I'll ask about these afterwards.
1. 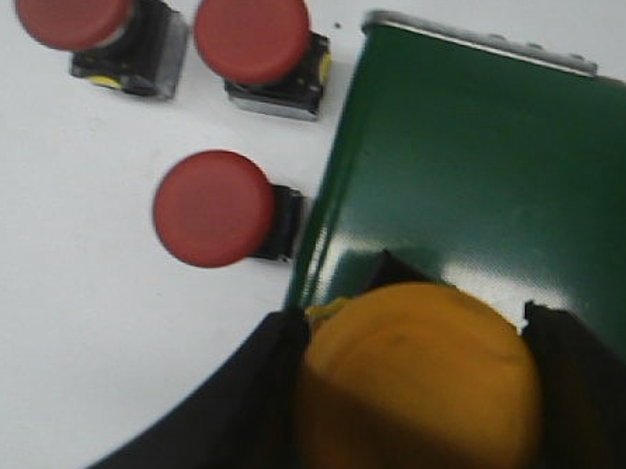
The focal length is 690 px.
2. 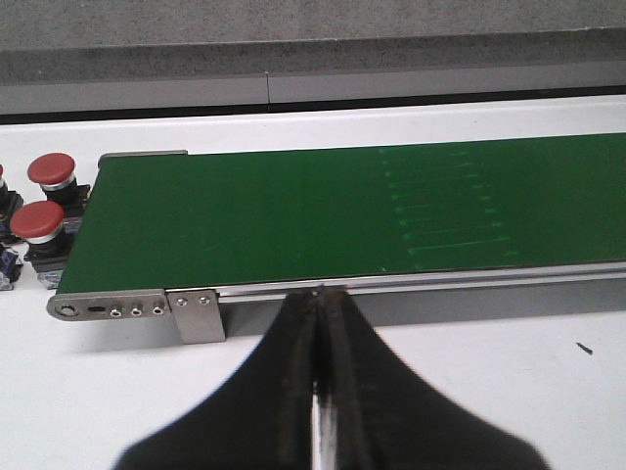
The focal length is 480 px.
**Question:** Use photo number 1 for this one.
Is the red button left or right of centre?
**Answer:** left

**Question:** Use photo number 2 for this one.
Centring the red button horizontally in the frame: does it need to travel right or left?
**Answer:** right

